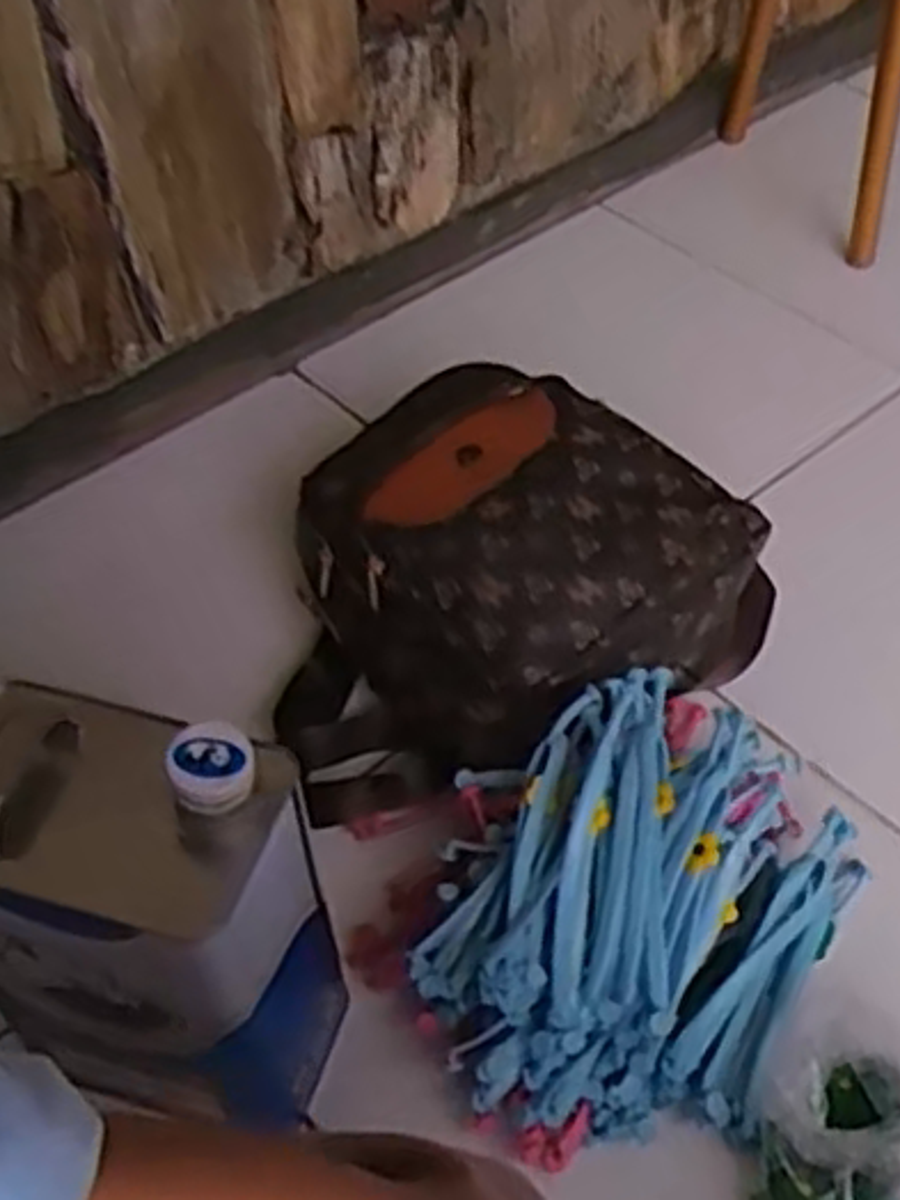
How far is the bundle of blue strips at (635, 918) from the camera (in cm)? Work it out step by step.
Edge pixels: (727, 704), (528, 1160)
True size ≈ 28.3 cm
Apparent size = √((727 - 528)² + (1160 - 704)²) = 498 px
Focal length ≈ 1310 px
Distance from the camera = focal length × true size / apparent size = 1310 × 28.3 / 498 = 74.4 cm
